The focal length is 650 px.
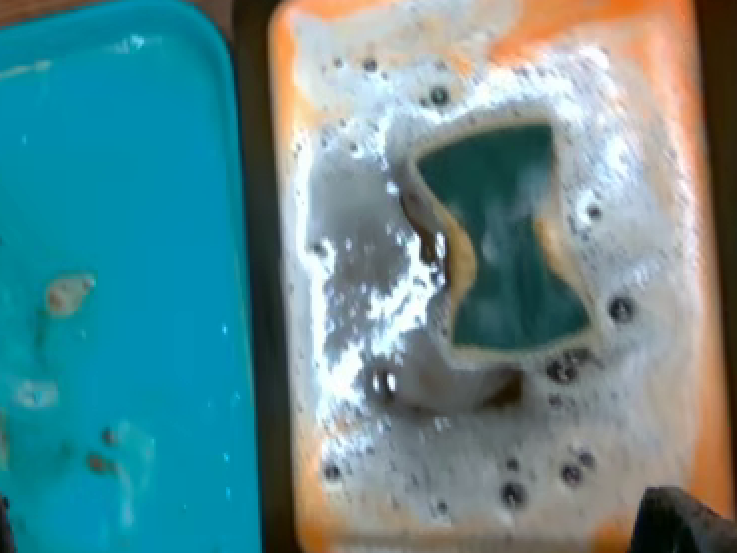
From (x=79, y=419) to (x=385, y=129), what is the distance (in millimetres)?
203

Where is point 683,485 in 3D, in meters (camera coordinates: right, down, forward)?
(0.121, 0.081, 0.258)

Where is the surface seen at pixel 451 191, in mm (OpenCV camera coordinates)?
(32, -33, 259)

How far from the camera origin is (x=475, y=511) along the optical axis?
271 mm

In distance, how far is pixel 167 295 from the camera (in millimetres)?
304

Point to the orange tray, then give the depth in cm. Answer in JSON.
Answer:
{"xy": [693, 429], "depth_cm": 25.8}

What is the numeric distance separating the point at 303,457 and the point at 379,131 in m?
0.146

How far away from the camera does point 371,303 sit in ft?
0.923

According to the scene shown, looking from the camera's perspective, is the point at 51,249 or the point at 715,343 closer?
the point at 715,343

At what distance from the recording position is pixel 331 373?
282 millimetres

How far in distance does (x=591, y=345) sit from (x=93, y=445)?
234 mm

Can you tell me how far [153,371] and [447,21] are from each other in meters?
0.207

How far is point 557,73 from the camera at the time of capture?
27.1 cm

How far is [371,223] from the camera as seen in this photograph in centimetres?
28.3

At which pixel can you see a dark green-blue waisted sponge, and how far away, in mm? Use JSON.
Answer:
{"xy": [503, 249], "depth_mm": 252}

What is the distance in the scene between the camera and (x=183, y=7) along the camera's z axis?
0.294 metres

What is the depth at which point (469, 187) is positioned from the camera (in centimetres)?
25.6

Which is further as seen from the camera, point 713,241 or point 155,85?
point 155,85

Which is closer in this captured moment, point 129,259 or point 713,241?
point 713,241
